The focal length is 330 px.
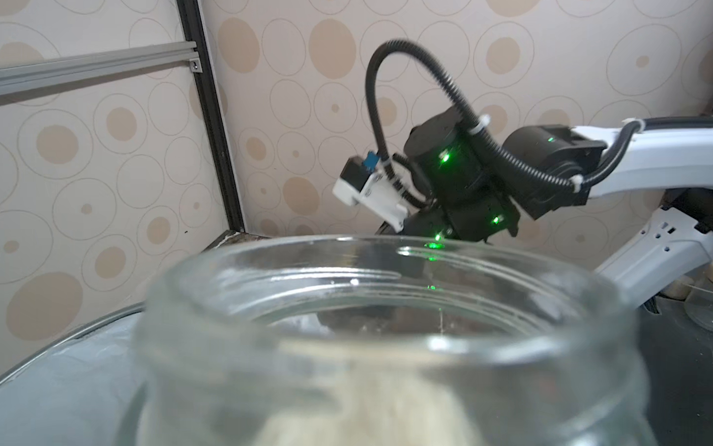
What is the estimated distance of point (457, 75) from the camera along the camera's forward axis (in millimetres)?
617

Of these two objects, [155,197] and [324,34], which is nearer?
[324,34]

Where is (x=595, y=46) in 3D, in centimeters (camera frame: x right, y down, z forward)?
(40.8, -28.2, 52.3)

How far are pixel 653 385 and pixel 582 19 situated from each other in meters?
0.572

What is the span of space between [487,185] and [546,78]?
41.7 centimetres

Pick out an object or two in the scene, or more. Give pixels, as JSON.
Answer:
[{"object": "open jar", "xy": [575, 374]}]

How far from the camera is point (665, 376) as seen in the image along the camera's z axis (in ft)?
1.702

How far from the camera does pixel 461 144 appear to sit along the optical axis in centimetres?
27.5

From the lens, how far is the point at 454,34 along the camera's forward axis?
587 millimetres

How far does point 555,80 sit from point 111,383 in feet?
2.408

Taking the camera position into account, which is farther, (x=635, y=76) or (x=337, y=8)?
(x=337, y=8)

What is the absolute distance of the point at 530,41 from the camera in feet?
1.808

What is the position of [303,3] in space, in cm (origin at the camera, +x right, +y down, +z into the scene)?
(-10.5, -41.3, 65.3)

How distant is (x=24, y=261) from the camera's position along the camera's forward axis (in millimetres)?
554

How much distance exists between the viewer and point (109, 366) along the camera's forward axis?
1.003 ft

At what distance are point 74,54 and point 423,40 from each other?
59.6 cm

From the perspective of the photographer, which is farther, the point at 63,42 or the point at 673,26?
the point at 63,42

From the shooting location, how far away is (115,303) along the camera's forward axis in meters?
0.702
